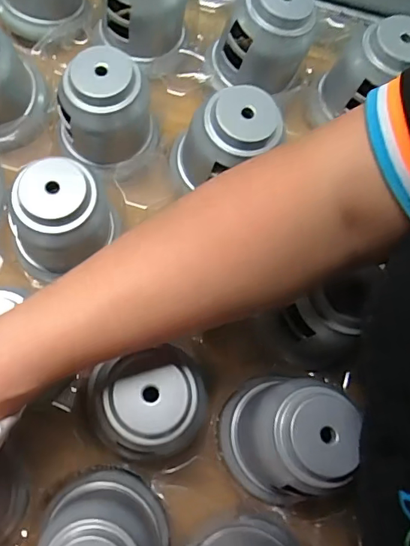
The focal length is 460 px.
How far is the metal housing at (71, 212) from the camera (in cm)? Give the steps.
Endpoints: (29, 163), (83, 260)
Actual span ≈ 8.4 cm
Apparent span = sqrt((83 - 29)^2 + (260 - 163)^2) = 111 px
Depth = focal length * actual span / apparent span = 460 * 8.4 / 111 = 34.8 cm
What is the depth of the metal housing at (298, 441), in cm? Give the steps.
Endpoints: (218, 439), (359, 439)
Actual span ≈ 9.6 cm
Apparent span = 359 - 218 = 141 px
Depth = focal length * actual span / apparent span = 460 * 9.6 / 141 = 31.3 cm
